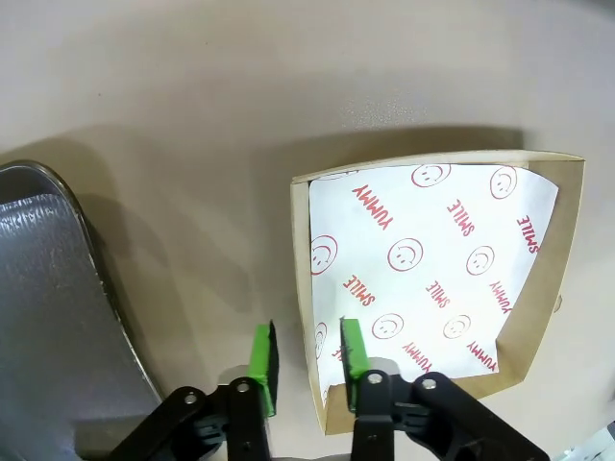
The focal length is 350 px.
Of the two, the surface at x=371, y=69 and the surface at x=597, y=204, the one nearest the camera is the surface at x=371, y=69.
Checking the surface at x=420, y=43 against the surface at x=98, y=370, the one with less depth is the surface at x=420, y=43.
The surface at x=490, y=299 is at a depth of 7.0 inches.
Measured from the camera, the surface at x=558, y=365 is 8.8 inches away.
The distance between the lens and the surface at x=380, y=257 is 6.2 inches.
